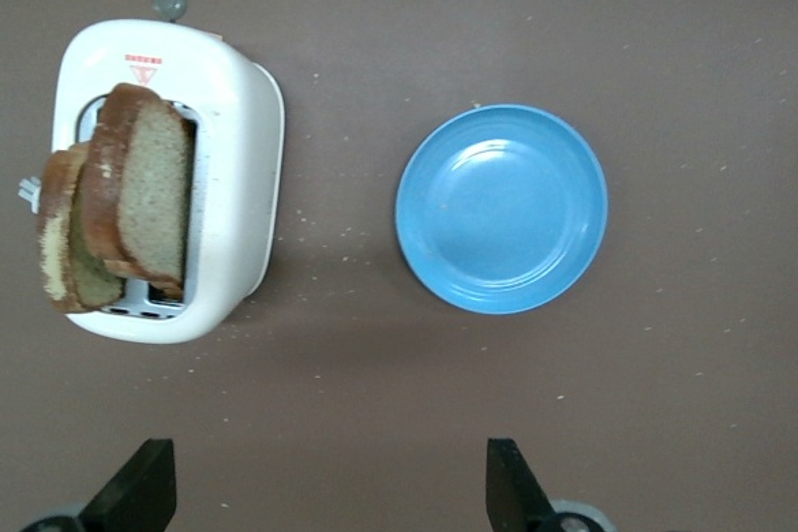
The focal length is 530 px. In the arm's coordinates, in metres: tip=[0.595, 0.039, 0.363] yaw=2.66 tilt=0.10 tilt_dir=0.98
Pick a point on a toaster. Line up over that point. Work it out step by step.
Toaster: pixel (232, 163)
Spot straight below the gripper: (359, 242)
Gap right in the image: about -0.080 m
Gap up in the image: about 0.084 m
Image right, in the arm's axes = (cos(yaw), sin(yaw)) = (cos(2.66), sin(2.66)) = (-0.886, 0.463)
Image up, in the arm's axes = (-sin(yaw), cos(yaw)) = (-0.463, -0.886)
Move = gap right * image right + gap up * image up = -0.080 * (-0.886, 0.463) + 0.084 * (-0.463, -0.886) = (0.032, -0.111) m
Goal = tip + move = (0.595, 0.039) + (0.032, -0.111) = (0.627, -0.072) m
Length of the move = sqrt(0.032^2 + (-0.111)^2) = 0.116 m
Lined up already (within 0.02 m)? 0.116 >= 0.02, so no
